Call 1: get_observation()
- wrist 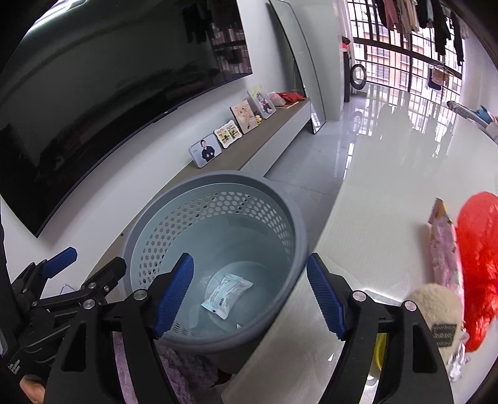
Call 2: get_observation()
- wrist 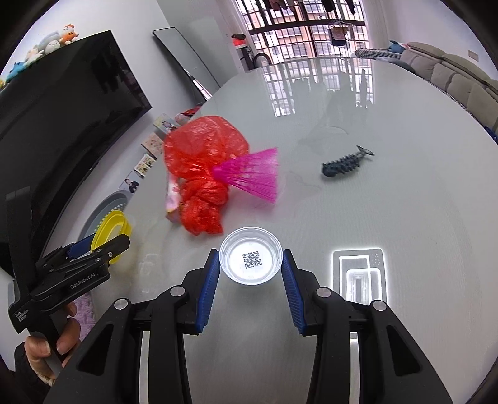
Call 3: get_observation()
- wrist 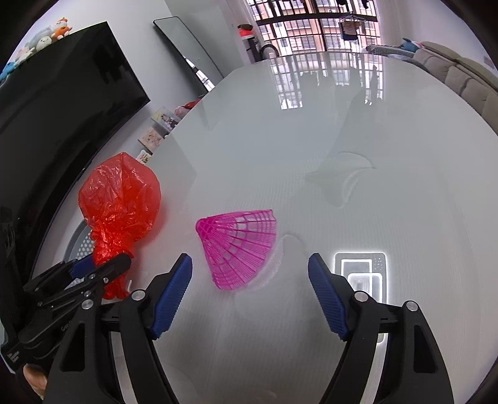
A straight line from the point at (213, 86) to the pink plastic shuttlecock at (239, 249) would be 80.8 in long.
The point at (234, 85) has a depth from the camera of 19.3 in.
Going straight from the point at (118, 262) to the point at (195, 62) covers 79.0 in.
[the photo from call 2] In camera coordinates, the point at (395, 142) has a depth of 8.3 in.
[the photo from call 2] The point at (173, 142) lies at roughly 8.5 in from the camera.
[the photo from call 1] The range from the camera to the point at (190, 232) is 14.4 in.
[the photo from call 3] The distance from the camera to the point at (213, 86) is 65.6 in.
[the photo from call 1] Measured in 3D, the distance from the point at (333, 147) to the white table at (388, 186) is 62.2 in.
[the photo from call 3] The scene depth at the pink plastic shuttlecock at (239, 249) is 6.4 in.
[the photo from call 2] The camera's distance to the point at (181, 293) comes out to 2.9 in.
